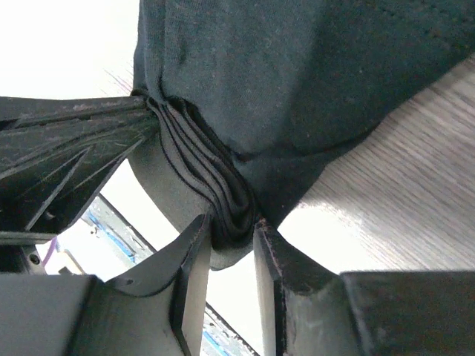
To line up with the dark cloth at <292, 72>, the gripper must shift right.
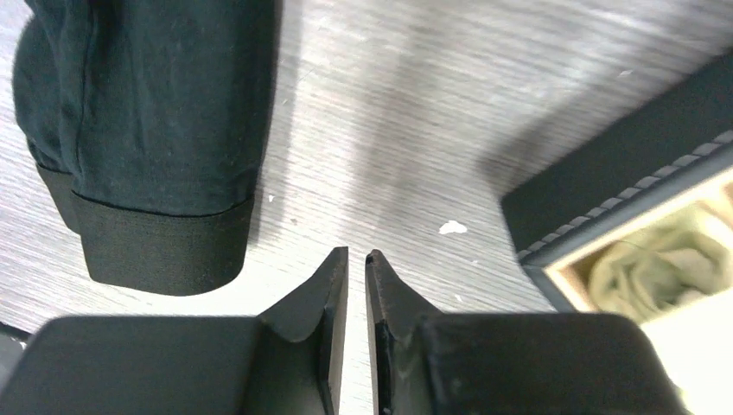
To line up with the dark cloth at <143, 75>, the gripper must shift left.
